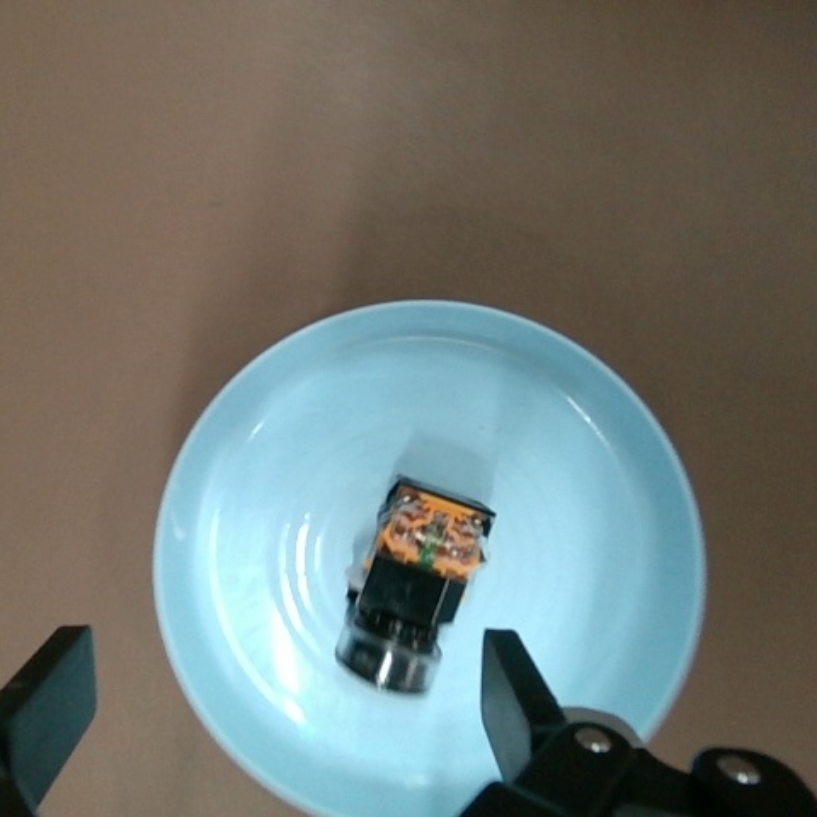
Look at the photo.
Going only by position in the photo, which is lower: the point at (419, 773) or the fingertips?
the point at (419, 773)
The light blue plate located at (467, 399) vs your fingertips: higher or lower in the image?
higher
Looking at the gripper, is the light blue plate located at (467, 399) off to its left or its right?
right
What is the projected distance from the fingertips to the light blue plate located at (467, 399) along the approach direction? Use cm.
7.4
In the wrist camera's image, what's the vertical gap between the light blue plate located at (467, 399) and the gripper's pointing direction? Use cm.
up 6.2
